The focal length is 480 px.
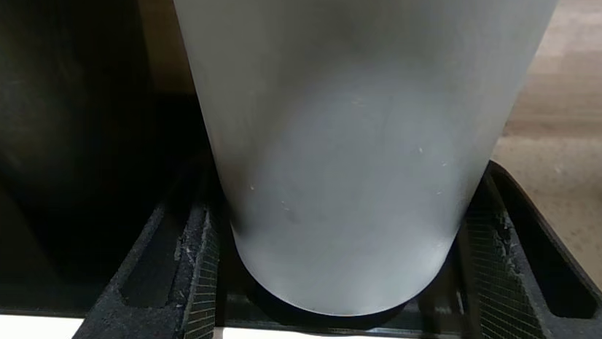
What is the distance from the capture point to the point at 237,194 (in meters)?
0.111

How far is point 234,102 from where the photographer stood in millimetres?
89

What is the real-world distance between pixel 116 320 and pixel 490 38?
8.1cm

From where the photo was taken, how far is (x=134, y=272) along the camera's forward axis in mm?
97

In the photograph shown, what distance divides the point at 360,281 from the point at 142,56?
0.343 ft

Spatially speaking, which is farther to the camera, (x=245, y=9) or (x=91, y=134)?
(x=91, y=134)

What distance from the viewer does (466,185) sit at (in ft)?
0.346

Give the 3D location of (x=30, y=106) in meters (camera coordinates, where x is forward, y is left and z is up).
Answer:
(0.134, 0.076, 0.018)

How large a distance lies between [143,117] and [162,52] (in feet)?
0.174

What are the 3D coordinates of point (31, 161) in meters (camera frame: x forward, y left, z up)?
(0.149, 0.084, 0.002)

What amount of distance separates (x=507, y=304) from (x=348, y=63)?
0.065 metres

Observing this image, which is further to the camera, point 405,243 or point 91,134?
point 91,134

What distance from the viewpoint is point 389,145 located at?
0.085m

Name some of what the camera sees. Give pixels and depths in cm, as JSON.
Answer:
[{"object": "black cup", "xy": [20, 67], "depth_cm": 12.5}, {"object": "grey cup", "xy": [349, 103], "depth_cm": 7.9}]

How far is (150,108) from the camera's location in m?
0.172

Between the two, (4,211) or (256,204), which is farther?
(4,211)

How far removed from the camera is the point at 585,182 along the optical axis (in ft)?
0.813

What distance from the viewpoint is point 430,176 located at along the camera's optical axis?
94 millimetres
